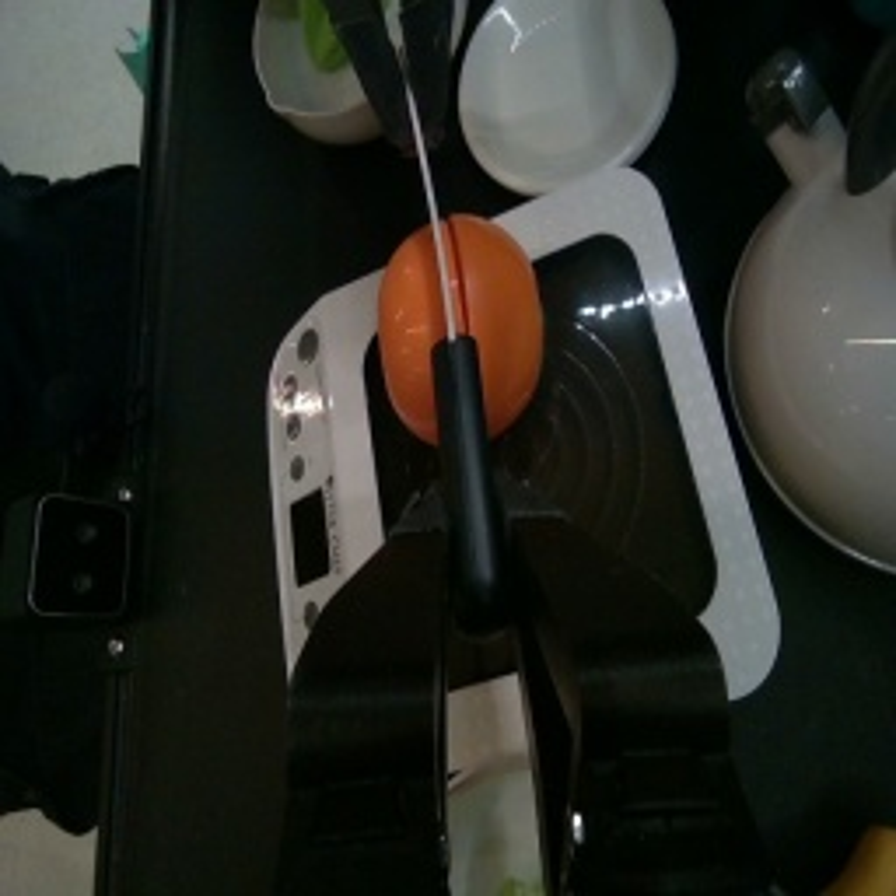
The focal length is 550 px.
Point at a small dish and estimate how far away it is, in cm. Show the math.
Pixel: (551, 96)
Edges: (460, 98), (670, 98)
Apparent size = 670 − 460 = 210 px
Actual size ≈ 9.9 cm
Distance = focal length × actual size ÷ apparent size = 550 × 9.9 ÷ 210 = 25.9 cm
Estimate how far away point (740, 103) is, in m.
0.24
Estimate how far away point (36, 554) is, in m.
0.25
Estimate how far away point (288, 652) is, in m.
0.23
